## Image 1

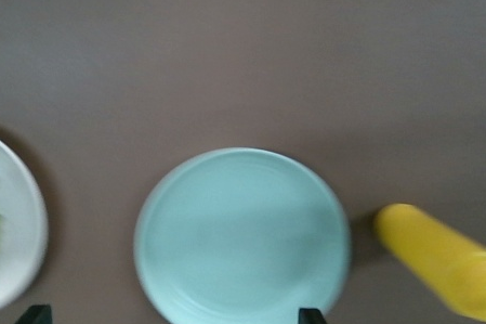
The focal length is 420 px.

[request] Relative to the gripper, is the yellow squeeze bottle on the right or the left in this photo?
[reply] Right.
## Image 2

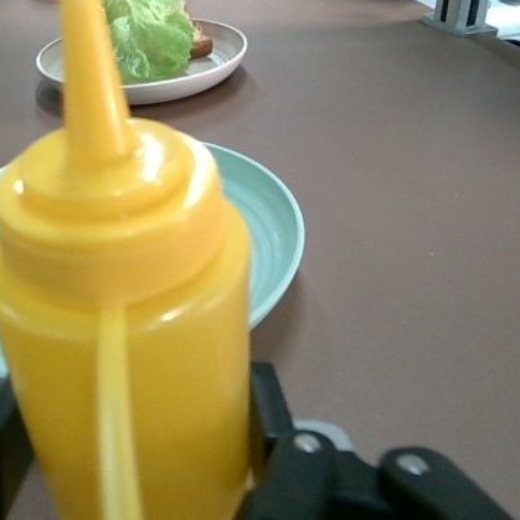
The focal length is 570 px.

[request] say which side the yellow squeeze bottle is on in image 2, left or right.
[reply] Left.
